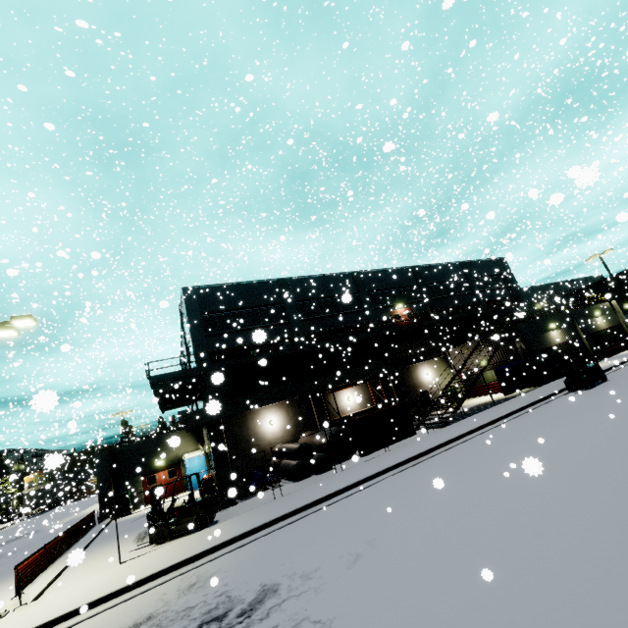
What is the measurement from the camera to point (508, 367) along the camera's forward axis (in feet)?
76.7

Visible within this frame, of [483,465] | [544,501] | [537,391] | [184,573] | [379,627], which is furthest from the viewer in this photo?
[537,391]

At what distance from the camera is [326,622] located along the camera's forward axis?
5.45 meters

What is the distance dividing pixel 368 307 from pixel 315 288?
562cm

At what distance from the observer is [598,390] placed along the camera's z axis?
57.5 feet

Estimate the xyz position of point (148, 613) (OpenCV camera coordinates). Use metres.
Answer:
(-4.07, 7.38, 7.73)

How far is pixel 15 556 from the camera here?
19.7m

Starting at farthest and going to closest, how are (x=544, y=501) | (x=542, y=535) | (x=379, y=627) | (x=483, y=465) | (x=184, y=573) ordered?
(x=483, y=465) > (x=184, y=573) > (x=544, y=501) > (x=542, y=535) > (x=379, y=627)

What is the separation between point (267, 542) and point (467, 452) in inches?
339

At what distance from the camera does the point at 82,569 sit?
1288 cm

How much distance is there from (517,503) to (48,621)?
12.6 m

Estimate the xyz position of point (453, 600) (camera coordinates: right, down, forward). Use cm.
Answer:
(226, 462, 507)

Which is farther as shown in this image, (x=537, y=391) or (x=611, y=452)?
(x=537, y=391)

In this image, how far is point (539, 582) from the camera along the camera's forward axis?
489 centimetres

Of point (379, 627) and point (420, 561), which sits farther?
point (420, 561)

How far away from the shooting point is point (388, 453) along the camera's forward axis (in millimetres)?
16328

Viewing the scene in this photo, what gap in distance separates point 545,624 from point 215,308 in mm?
24223

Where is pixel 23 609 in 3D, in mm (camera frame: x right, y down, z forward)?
(-9143, 9297, 9867)

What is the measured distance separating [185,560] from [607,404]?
705 inches

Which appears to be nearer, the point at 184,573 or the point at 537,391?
the point at 184,573

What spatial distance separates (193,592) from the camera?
814cm

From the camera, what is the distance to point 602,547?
523cm

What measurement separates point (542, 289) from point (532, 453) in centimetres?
7718
